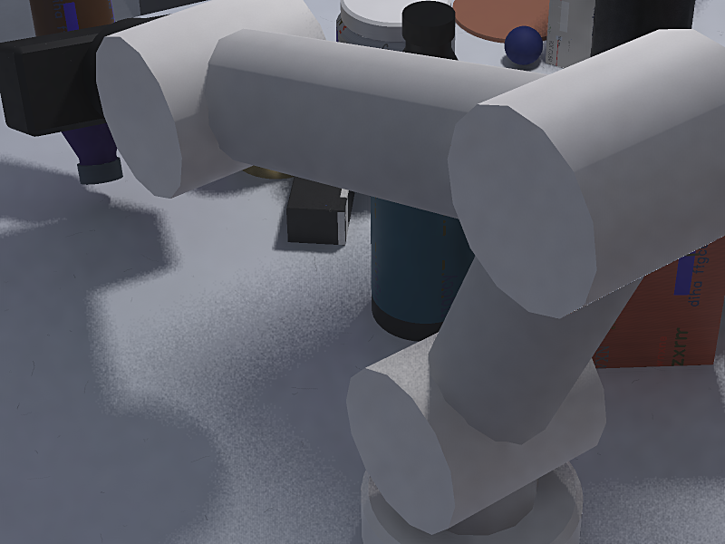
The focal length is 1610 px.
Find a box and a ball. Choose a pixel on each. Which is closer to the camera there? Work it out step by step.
Box: pixel (318, 212), depth ≈ 107.5 cm
Ball: pixel (523, 45), depth ≈ 125.2 cm
Compare the depths: 107.5 < 125.2
Closer to the camera: box
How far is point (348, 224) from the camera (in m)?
1.103
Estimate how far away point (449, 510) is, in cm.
78.4
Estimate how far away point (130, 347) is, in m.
1.009
